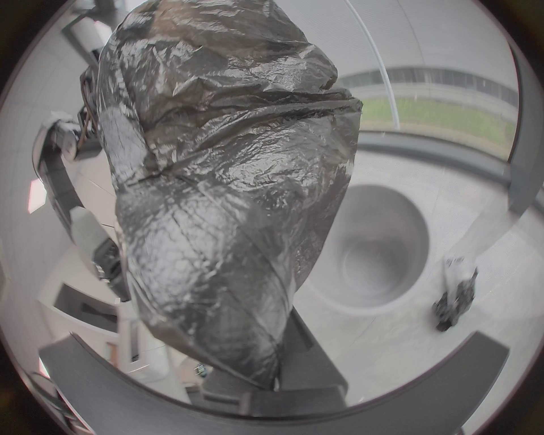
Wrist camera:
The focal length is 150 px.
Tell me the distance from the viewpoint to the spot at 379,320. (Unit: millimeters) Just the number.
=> 273
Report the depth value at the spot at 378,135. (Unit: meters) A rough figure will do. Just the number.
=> 0.47
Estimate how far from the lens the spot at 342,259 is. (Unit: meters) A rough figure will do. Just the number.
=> 0.41
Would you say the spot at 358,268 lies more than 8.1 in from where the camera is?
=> yes
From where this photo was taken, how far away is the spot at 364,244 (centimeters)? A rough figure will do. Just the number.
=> 39
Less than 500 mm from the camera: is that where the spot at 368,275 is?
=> yes
